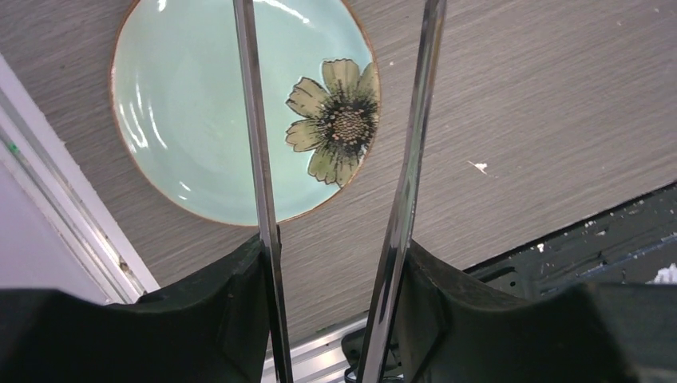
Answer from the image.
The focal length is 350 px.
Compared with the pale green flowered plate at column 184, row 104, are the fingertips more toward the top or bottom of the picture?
Bottom
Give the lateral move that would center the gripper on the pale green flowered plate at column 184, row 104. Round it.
0.12 meters left
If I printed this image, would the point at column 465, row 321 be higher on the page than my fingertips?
No
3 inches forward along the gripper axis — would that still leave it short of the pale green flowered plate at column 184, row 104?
Yes
